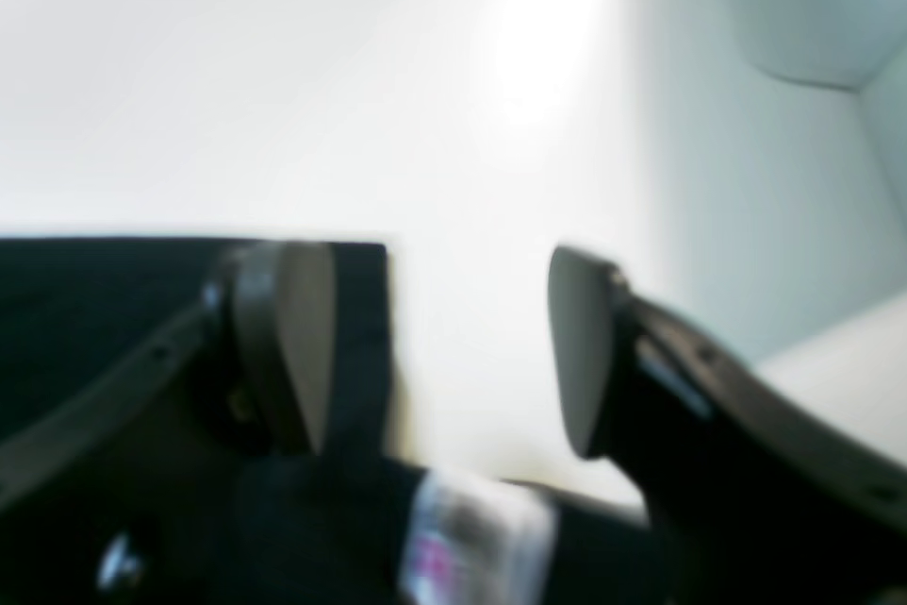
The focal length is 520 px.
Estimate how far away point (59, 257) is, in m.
0.188
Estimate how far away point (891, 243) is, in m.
0.226
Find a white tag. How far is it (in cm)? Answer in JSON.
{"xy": [476, 547], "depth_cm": 15.6}
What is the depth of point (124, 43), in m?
0.238
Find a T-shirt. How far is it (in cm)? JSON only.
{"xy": [24, 332], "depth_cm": 17.8}
